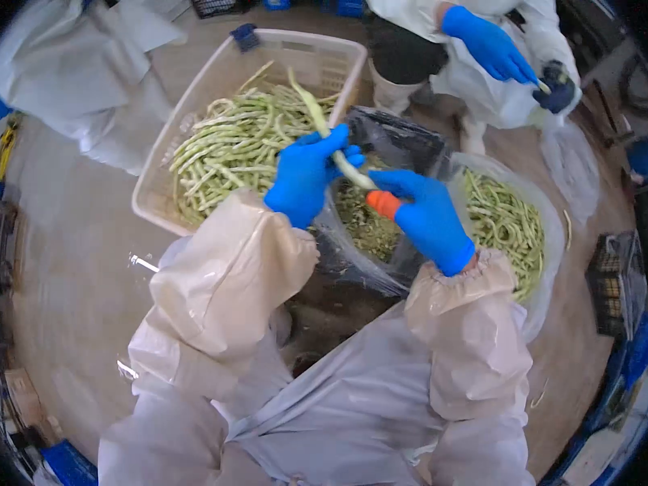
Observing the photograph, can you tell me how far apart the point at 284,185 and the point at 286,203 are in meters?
0.02

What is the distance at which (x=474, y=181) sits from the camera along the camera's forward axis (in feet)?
2.22

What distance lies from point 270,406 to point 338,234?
1.179 ft

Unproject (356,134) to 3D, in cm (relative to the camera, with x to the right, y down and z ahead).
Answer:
(8.2, -27.3, 57.8)

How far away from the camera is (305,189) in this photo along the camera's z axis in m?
0.25

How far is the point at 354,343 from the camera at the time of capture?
41.3cm

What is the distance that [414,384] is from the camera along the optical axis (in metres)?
0.33

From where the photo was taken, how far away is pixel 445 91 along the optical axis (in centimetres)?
52.5

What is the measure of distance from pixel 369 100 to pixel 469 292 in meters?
0.73

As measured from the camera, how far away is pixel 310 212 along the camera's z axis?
26.2 centimetres

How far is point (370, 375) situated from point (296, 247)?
26.1 cm

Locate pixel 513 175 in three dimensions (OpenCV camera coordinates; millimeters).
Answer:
(638, -229, 635)

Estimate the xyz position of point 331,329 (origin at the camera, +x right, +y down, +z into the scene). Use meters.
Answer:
(0.026, 0.274, 0.752)

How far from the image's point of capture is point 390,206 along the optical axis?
26.0 cm

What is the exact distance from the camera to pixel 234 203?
0.21m

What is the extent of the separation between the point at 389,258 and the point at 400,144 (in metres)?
0.32

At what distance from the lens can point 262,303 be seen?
0.791ft
